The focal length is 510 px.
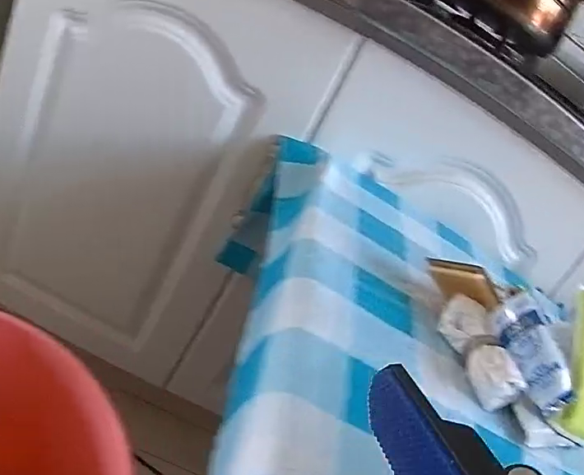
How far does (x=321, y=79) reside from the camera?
552mm

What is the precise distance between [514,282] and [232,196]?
38.6cm

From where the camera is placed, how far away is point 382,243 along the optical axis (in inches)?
18.81

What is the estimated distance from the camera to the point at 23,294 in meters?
0.753

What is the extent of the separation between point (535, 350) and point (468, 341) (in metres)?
0.057

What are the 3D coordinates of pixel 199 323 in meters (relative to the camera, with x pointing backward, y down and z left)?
(-0.739, 0.128, 0.136)

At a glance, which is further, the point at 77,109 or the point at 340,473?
the point at 77,109

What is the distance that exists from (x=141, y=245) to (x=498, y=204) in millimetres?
482

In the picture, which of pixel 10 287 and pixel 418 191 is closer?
pixel 418 191

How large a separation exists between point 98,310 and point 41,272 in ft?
0.362

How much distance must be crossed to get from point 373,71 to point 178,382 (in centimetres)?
58.0

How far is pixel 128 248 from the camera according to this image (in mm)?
683

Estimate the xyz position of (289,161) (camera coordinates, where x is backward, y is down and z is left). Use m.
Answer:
(-0.561, -0.084, 0.001)

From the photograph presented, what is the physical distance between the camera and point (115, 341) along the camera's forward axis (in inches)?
30.60

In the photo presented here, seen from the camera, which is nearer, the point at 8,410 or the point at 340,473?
the point at 340,473

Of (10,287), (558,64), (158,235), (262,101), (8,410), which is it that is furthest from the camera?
(558,64)

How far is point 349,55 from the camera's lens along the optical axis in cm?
53.6

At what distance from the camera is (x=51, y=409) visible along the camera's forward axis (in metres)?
0.310

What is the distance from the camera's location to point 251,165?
1.994 ft

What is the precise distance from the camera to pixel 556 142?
534 millimetres

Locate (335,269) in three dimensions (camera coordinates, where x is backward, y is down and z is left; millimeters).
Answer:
(-391, 25, -34)

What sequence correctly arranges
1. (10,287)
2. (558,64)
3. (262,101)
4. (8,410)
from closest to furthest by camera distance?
(8,410) → (262,101) → (10,287) → (558,64)

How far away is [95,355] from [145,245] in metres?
0.260
